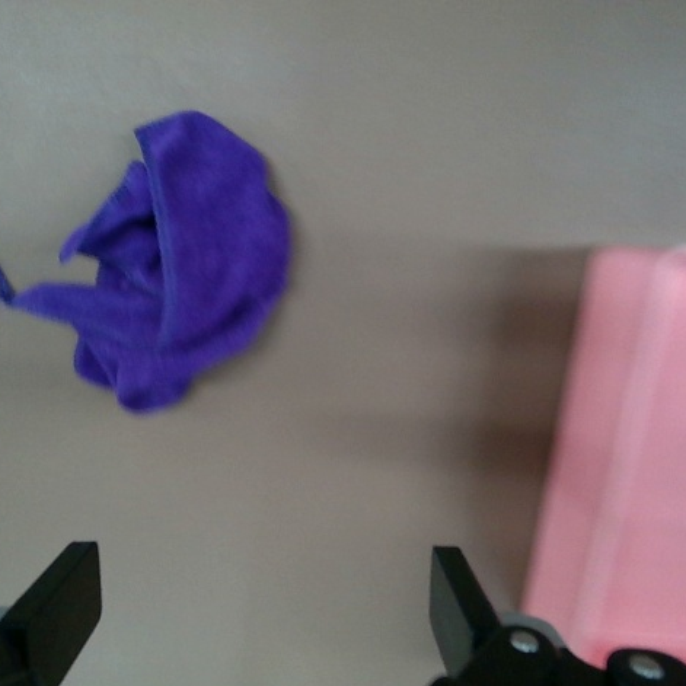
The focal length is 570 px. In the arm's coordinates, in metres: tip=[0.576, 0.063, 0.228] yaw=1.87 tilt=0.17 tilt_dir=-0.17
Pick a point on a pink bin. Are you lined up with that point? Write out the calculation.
Pink bin: at (651, 546)
Spot straight below the gripper: (314, 349)
Error right in the image ~ 0.247 m
Error up in the image ~ -0.147 m
Image right, in the arm's axes = (cos(yaw), sin(yaw)) = (cos(1.87), sin(1.87)) = (-0.295, 0.956)
Image up, in the arm's axes = (-sin(yaw), cos(yaw)) = (-0.956, -0.295)
Move = error right * image right + error up * image up = 0.247 * (-0.295, 0.956) + (-0.147) * (-0.956, -0.295) = (0.068, 0.279) m
New position = tip + move = (0.576, 0.063) + (0.068, 0.279) = (0.644, 0.342) m
Distance to move = sqrt(0.068**2 + 0.279**2) = 0.287 m
Lined up (within 0.02 m)? 0.287 >= 0.02, so no
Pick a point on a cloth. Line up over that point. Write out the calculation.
Cloth: at (190, 243)
Spot straight below the gripper: (314, 349)
Error right in the image ~ -0.068 m
Error up in the image ~ 0.077 m
Image right, in the arm's axes = (cos(yaw), sin(yaw)) = (cos(1.87), sin(1.87)) = (-0.295, 0.956)
Image up, in the arm's axes = (-sin(yaw), cos(yaw)) = (-0.956, -0.295)
Move = error right * image right + error up * image up = -0.068 * (-0.295, 0.956) + 0.077 * (-0.956, -0.295) = (-0.054, -0.088) m
New position = tip + move = (0.576, 0.063) + (-0.054, -0.088) = (0.522, -0.025) m
Distance to move = sqrt((-0.054)**2 + (-0.088)**2) = 0.103 m
Lined up already (within 0.02 m)? 0.103 >= 0.02, so no
